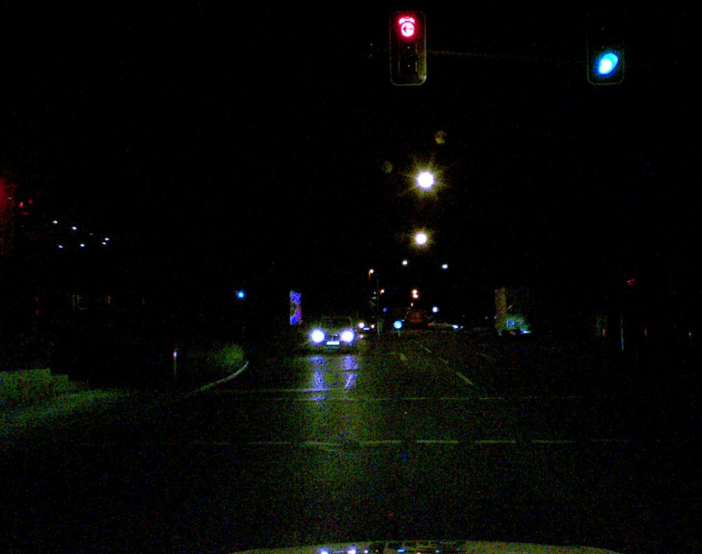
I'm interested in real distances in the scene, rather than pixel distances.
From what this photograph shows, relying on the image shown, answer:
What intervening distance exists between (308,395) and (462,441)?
205 inches

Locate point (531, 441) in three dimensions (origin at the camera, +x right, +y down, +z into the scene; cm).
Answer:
(218, 195, 704)

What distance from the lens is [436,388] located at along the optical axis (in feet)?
41.7

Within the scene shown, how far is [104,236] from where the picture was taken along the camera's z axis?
38.5ft

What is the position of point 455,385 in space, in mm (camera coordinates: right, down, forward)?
(2336, 2354, 13096)

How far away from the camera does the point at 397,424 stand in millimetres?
8413

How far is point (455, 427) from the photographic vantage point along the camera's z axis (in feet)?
26.6

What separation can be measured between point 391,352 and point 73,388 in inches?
564

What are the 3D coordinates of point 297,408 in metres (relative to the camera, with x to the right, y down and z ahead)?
(-0.87, 2.20, 10.28)

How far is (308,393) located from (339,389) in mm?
801

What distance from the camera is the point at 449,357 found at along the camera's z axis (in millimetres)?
21927

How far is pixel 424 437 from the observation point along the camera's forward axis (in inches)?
291

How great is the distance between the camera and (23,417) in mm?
9431

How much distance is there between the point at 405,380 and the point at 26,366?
770 cm

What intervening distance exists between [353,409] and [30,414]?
16.1 feet

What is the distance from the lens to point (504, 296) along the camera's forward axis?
31775 millimetres

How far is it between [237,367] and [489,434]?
34.6 feet

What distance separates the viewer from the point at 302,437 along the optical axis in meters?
7.68
